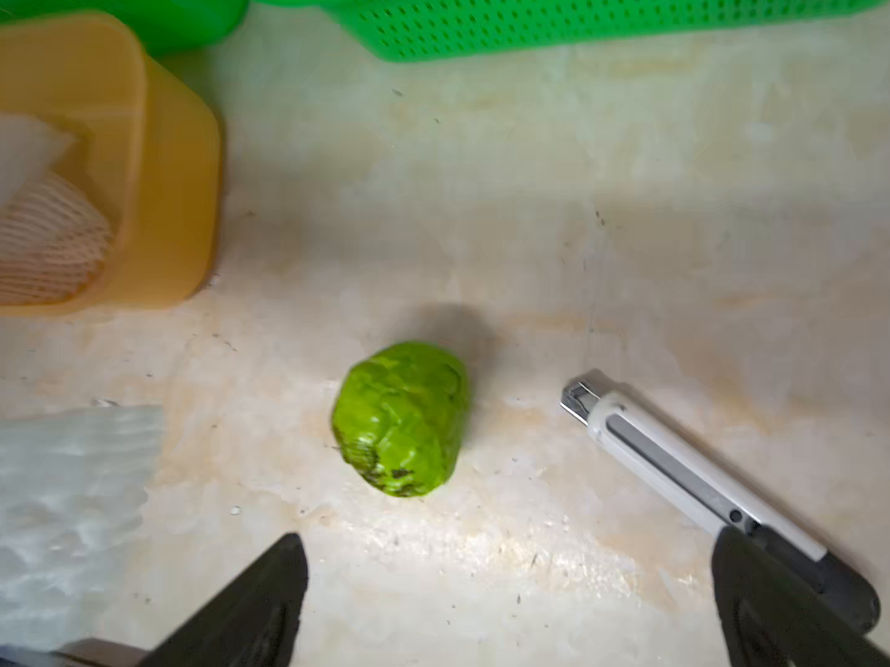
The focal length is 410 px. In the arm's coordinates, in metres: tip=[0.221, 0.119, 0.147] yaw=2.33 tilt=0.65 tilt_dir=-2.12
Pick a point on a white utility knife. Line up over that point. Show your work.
White utility knife: at (690, 474)
Going straight down, the gripper lands at: (549, 468)
Error right in the image: about 0.070 m
Error up in the image: about 0.001 m
Image right, in the arm's axes = (cos(yaw), sin(yaw)) = (cos(2.33), sin(2.33)) = (-0.688, 0.725)
Image up, in the arm's axes = (-sin(yaw), cos(yaw)) = (-0.725, -0.688)
Move = error right * image right + error up * image up = 0.070 * (-0.688, 0.725) + 0.001 * (-0.725, -0.688) = (-0.049, 0.050) m
New position = tip + move = (0.221, 0.119) + (-0.049, 0.050) = (0.172, 0.169) m
Distance to move = sqrt((-0.049)^2 + 0.050^2) = 0.070 m
Lined up before moving (within 0.02 m)? 0.070 >= 0.02, so no
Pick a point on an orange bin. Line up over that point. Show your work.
Orange bin: at (163, 155)
Going straight down, the gripper lands at: (549, 468)
Error right in the image: about -0.214 m
Error up in the image: about 0.161 m
Image right, in the arm's axes = (cos(yaw), sin(yaw)) = (cos(2.33), sin(2.33)) = (-0.688, 0.725)
Image up, in the arm's axes = (-sin(yaw), cos(yaw)) = (-0.725, -0.688)
Move = error right * image right + error up * image up = -0.214 * (-0.688, 0.725) + 0.161 * (-0.725, -0.688) = (0.031, -0.266) m
New position = tip + move = (0.221, 0.119) + (0.031, -0.266) = (0.252, -0.147) m
Distance to move = sqrt(0.031^2 + (-0.266)^2) = 0.268 m
Lined up before moving (within 0.02 m)? 0.268 >= 0.02, so no
